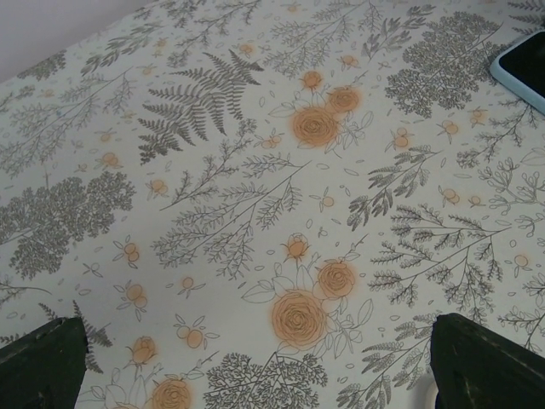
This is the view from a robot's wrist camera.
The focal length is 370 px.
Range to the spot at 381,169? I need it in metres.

That's 0.323 metres.

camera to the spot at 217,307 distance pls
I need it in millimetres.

Approximately 277 millimetres.

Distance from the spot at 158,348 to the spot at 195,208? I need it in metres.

They're about 0.114 metres apart.

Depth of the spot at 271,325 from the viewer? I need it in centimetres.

Close to 27.0 centimetres.

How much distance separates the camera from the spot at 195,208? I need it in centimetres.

The camera is 31.2 centimetres from the spot at 195,208.

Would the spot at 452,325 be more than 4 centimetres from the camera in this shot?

Yes.

